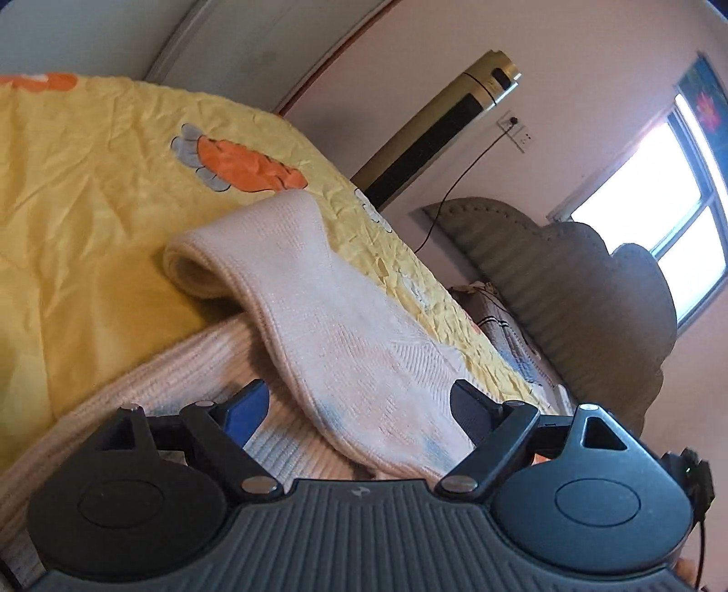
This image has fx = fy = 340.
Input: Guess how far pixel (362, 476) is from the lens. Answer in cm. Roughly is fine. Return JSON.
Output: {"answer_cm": 17}
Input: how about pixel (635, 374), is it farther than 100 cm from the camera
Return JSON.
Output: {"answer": true}
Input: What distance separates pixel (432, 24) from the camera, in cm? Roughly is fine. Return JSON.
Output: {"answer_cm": 104}
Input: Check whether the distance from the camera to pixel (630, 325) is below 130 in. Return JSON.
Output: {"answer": true}
